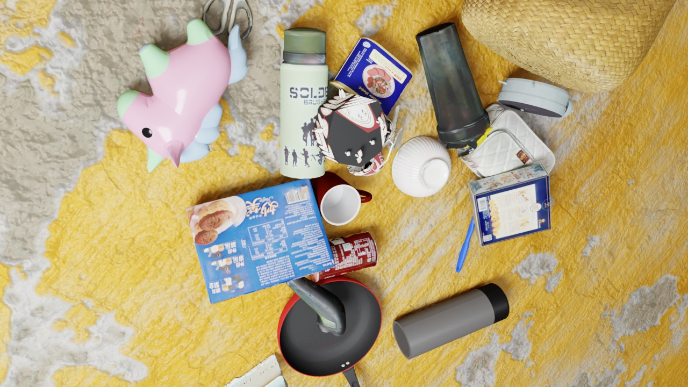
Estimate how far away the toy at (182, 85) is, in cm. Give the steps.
Edges: (211, 31), (148, 172)
Physical span parallel to the image plane ≈ 22.3 cm
Apparent span = √((211 − 148)² + (172 − 31)²) = 154 px
Focal length ≈ 490 px
Distance from the camera = focal length × physical span / apparent span = 490 × 22.3 / 154 = 71.0 cm
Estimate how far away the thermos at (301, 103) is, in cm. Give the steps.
Edges: (303, 27), (303, 179)
Physical span parallel to the image plane ≈ 24.4 cm
Apparent span = 179 − 27 = 152 px
Distance from the camera = focal length × physical span / apparent span = 490 × 24.4 / 152 = 78.7 cm
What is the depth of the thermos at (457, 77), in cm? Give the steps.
Edges: (439, 24), (469, 147)
Physical span parallel to the image plane ≈ 22.4 cm
Apparent span = √((469 − 439)² + (147 − 24)²) = 127 px
Distance from the camera = focal length × physical span / apparent span = 490 × 22.4 / 127 = 86.4 cm
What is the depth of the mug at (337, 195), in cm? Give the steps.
Edges: (310, 180), (360, 208)
Physical span parallel to the image plane ≈ 10.0 cm
Apparent span = √((360 − 310)² + (208 − 180)²) = 57 px
Distance from the camera = focal length × physical span / apparent span = 490 × 10.0 / 57 = 86.0 cm
